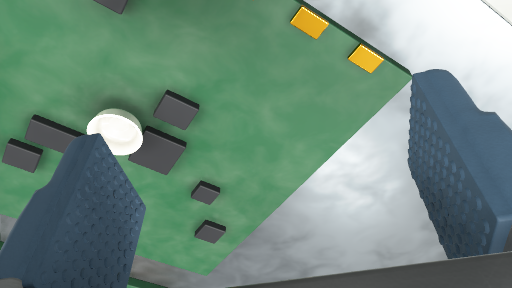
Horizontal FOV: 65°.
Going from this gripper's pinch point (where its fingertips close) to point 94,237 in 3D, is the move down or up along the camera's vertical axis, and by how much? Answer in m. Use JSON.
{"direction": "down", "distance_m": 0.025}

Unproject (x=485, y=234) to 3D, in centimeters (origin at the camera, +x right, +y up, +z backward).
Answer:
(4.6, -1.8, -8.1)

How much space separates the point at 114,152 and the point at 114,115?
0.06 metres

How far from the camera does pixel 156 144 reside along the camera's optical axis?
49.6 centimetres

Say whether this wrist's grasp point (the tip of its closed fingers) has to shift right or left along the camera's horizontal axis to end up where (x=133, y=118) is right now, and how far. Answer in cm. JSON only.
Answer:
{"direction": "left", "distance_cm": 13.6}

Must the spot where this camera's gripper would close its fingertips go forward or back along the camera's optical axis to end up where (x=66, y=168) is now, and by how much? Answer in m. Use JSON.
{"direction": "back", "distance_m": 0.018}

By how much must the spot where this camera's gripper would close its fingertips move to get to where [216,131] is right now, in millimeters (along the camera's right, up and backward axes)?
(-51, 17, -369)

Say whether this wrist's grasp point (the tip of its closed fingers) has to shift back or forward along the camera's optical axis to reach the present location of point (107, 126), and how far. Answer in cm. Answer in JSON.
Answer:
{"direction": "forward", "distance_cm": 32.8}

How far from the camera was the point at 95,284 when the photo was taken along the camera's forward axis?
10.8 centimetres

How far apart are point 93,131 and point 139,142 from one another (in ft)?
0.17

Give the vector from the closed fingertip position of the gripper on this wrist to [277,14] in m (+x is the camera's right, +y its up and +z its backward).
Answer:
(0.020, 0.131, -0.268)

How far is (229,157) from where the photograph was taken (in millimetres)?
530

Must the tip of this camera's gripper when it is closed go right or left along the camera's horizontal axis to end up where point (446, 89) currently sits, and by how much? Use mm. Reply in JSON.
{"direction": "right", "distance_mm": 48}

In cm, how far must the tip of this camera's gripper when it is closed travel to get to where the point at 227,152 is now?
39.5

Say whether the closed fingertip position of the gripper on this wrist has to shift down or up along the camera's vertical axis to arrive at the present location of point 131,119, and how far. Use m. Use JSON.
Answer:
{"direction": "up", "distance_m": 0.028}

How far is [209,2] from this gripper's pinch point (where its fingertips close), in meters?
0.30

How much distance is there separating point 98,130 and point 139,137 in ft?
0.17

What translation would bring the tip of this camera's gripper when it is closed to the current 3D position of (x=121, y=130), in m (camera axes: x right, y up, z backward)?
(-0.159, 0.017, -0.335)

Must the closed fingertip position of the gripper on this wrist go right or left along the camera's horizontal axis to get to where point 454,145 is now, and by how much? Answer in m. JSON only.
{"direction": "right", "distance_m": 0.043}

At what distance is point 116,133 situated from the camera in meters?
0.47
